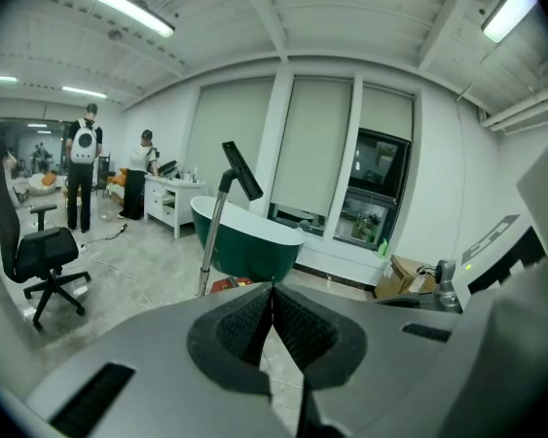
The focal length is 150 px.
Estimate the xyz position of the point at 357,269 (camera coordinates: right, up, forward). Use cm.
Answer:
(98.5, -60.0, 157.1)

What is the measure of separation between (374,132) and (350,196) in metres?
0.85

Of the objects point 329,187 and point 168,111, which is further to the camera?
point 168,111

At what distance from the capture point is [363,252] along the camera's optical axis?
61.58 inches

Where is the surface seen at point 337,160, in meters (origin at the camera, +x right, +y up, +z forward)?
(0.765, 0.704, 1.614)

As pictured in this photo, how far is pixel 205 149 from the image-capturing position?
7.079ft

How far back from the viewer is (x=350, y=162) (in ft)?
4.63

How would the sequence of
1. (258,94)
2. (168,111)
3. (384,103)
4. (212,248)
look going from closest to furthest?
(212,248), (384,103), (258,94), (168,111)

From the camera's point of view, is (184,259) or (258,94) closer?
(184,259)

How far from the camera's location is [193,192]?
1.92 metres

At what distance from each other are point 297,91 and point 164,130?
2587mm

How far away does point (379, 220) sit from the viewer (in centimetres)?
163.9

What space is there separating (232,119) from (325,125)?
1.39 m

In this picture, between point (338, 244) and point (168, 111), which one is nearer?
point (338, 244)

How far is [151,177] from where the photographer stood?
1794 millimetres

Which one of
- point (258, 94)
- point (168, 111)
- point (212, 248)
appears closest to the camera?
point (212, 248)

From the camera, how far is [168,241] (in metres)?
1.70

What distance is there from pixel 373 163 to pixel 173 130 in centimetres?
327.8

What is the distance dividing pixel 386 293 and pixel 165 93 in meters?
4.94

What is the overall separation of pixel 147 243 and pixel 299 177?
2116 millimetres

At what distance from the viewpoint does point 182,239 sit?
6.052ft

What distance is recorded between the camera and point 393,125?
131.2 cm

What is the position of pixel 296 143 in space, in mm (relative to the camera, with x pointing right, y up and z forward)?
(289, 961, 1729)
